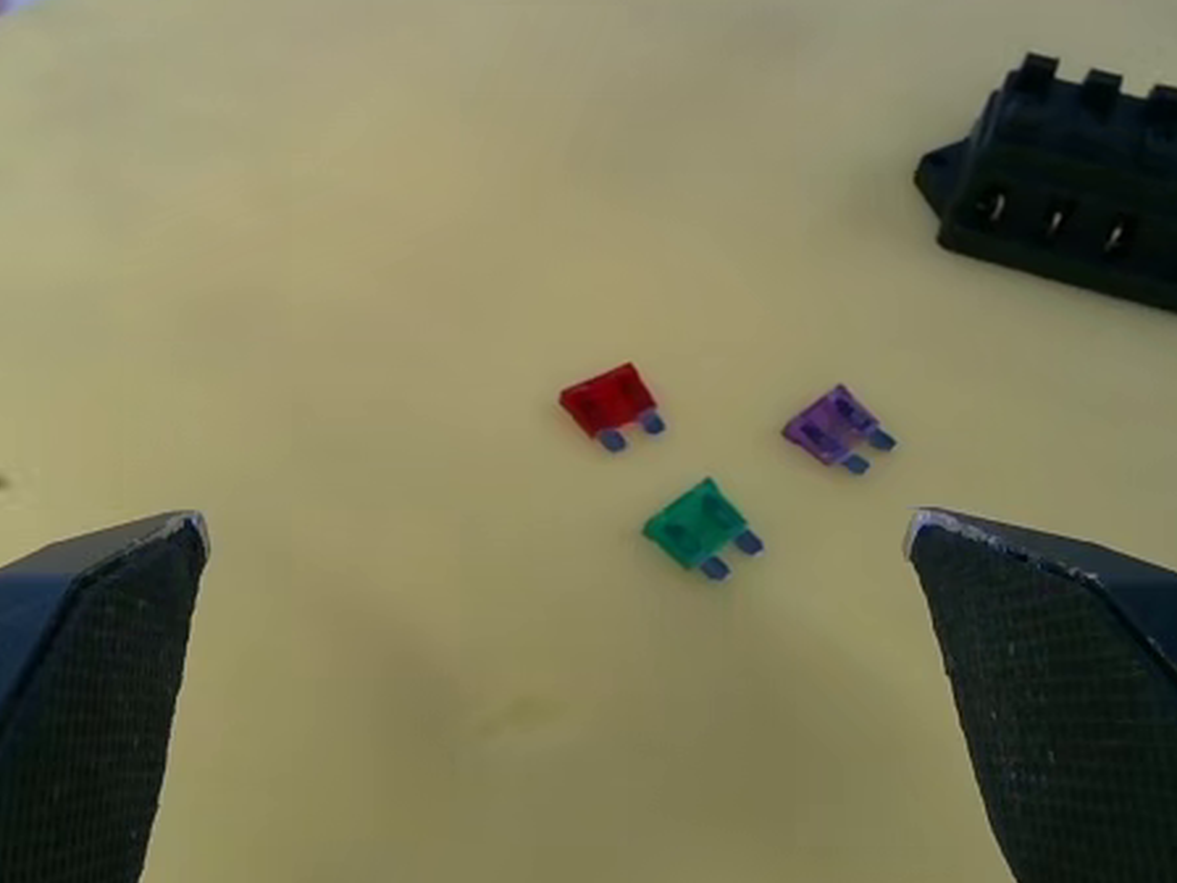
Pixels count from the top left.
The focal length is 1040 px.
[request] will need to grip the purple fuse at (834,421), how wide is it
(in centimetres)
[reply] 1.8 cm
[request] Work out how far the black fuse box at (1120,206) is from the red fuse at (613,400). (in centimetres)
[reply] 13.1 cm
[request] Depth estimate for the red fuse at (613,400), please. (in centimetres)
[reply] 23.0 cm
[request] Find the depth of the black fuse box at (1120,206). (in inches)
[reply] 9.5 in
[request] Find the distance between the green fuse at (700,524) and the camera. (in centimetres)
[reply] 21.0 cm
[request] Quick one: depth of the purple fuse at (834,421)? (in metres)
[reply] 0.225 m
